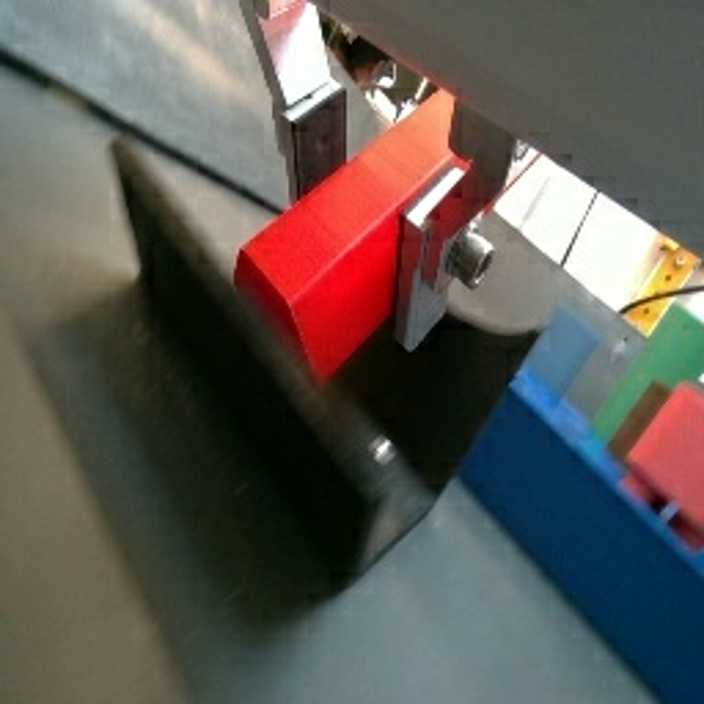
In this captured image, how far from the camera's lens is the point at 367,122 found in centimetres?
65.5

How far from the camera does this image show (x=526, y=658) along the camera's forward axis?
156 millimetres

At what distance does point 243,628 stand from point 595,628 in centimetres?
19.9

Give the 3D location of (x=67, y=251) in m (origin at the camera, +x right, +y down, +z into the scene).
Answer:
(-0.097, -0.026, 0.149)

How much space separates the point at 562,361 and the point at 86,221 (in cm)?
35.5

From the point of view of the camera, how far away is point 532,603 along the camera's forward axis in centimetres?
18.9

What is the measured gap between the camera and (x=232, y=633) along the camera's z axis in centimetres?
9.0

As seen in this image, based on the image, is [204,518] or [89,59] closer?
[204,518]

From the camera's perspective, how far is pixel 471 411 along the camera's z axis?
17.6 cm

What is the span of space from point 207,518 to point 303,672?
0.118ft

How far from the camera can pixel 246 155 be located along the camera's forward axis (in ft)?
1.29

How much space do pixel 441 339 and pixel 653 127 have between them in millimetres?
131

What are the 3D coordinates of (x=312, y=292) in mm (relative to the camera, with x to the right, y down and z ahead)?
(-8, -11, 108)

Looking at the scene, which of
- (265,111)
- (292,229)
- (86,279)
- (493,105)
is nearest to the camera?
(493,105)

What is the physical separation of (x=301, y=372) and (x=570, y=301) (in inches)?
21.66

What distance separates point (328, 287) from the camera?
111mm

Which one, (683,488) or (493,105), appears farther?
(683,488)

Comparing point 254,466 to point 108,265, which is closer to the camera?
point 254,466

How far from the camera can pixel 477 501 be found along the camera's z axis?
0.23 metres

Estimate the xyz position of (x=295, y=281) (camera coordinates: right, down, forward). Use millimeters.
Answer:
(-12, -13, 108)

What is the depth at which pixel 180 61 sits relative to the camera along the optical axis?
0.33 meters

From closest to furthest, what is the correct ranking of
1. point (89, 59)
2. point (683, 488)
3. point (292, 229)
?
point (292, 229)
point (683, 488)
point (89, 59)

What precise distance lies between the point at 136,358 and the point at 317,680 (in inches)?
3.45
